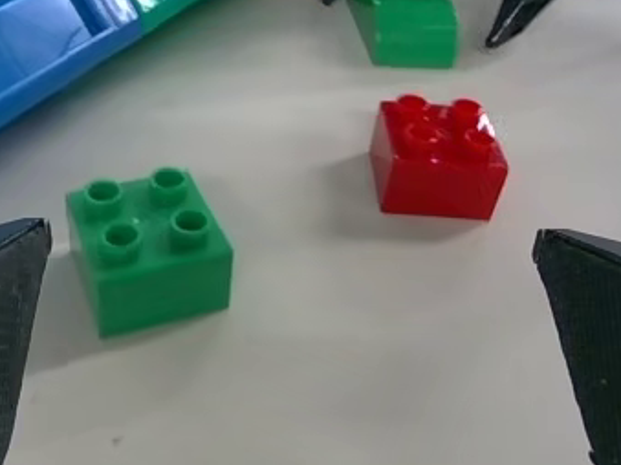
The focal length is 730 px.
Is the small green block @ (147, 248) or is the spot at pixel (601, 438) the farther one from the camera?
the small green block @ (147, 248)
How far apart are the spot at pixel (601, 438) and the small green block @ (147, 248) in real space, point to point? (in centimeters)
approx. 9.8 cm
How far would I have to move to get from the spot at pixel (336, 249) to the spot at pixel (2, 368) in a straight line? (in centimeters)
approx. 12.0 cm
